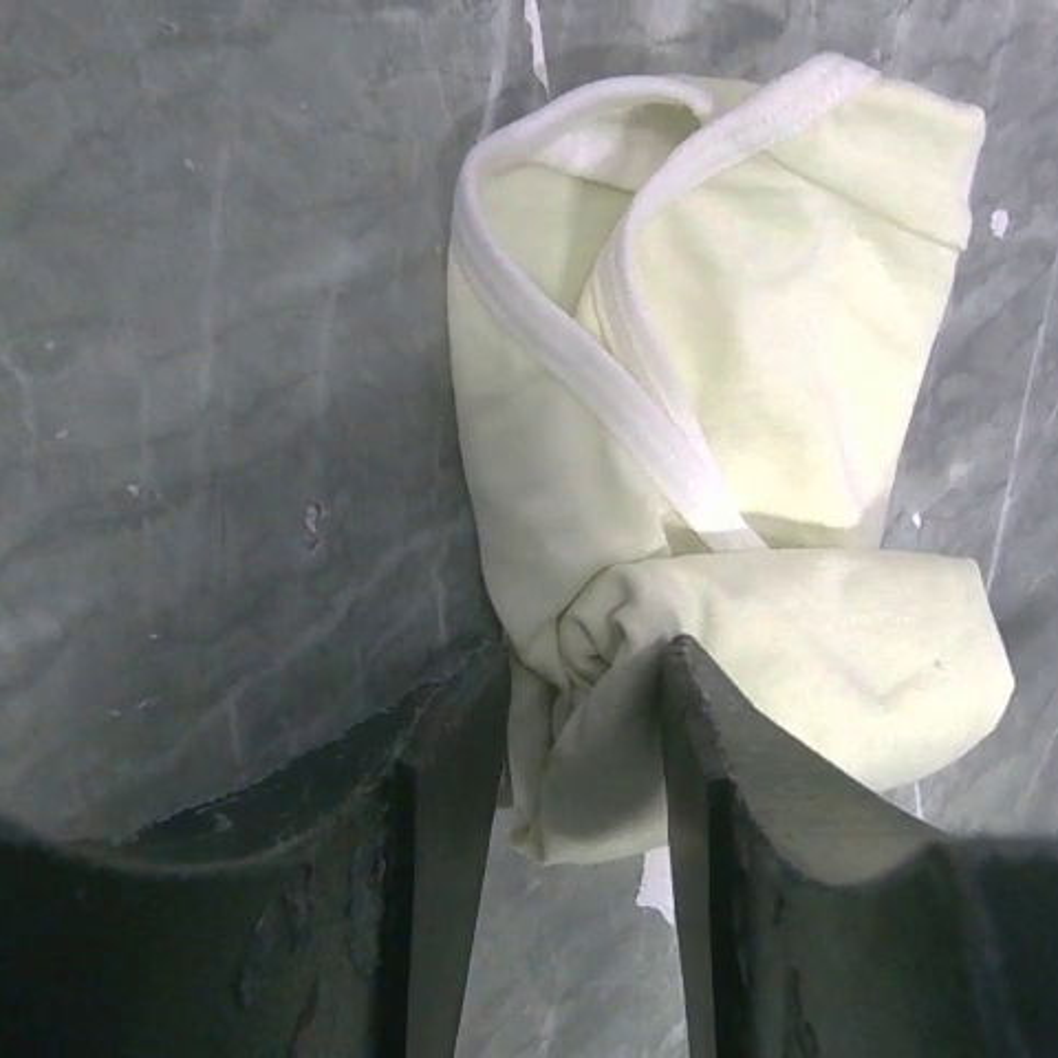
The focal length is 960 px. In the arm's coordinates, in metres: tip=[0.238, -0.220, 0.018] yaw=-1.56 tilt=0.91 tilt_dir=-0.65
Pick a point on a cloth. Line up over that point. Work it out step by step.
Cloth: pixel (715, 225)
Going straight down, the gripper lands at: (573, 646)
Error right in the picture: about 0.023 m
Error up in the picture: about 0.064 m
Picture right, in the arm's axes = (cos(yaw), sin(yaw)) = (cos(-1.56), sin(-1.56)) = (0.011, -1.000)
Picture up, in the arm's axes = (-sin(yaw), cos(yaw)) = (1.000, 0.011)
Move = error right * picture right + error up * picture up = 0.023 * (0.011, -1.000) + 0.064 * (1.000, 0.011) = (0.064, -0.022) m
Goal = tip + move = (0.238, -0.220) + (0.064, -0.022) = (0.302, -0.242) m
Length of the move = sqrt(0.064^2 + (-0.022)^2) = 0.068 m
Lined up already (within 0.02 m)? 0.068 >= 0.02, so no
